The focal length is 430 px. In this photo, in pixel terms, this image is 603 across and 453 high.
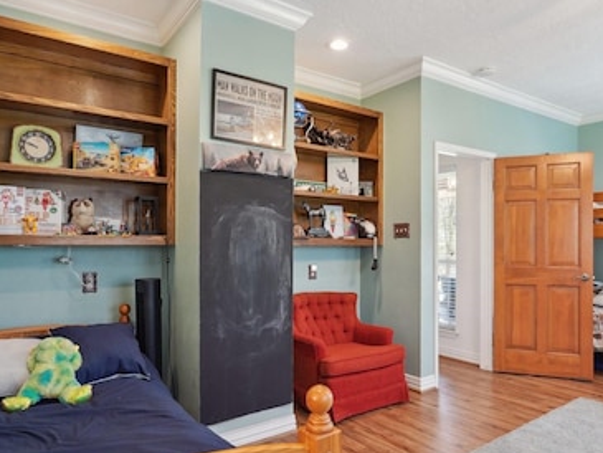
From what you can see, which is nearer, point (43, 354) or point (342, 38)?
point (43, 354)

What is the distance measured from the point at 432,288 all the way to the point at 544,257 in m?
1.26

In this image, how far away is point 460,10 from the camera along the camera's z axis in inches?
115

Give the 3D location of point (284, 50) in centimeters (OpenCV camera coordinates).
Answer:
(-11, -118, 295)

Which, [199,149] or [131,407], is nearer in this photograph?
[131,407]

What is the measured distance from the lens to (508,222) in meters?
4.22

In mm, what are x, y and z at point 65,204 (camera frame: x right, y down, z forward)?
(-1489, -133, 2710)

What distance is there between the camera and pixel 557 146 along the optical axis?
16.8 ft

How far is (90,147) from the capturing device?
2719 millimetres

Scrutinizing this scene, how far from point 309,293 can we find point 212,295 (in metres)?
1.33

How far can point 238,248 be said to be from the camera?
2616mm

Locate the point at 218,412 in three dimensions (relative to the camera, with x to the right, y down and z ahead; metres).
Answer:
(-0.50, 1.12, 2.51)

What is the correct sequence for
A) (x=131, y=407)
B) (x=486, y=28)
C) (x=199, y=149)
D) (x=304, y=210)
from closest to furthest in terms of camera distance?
(x=131, y=407)
(x=199, y=149)
(x=486, y=28)
(x=304, y=210)

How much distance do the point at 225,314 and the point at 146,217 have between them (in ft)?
3.06

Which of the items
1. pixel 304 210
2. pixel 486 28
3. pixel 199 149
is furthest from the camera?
pixel 304 210

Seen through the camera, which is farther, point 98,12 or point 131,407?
point 98,12

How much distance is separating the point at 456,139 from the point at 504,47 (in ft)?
2.74

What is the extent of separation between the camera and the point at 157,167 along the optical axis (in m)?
2.96

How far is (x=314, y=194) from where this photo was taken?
3.56 metres

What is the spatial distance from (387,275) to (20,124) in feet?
9.88

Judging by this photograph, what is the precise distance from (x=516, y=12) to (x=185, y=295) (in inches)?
114

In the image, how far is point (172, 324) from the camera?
284cm

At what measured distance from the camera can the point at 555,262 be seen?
4.04 metres
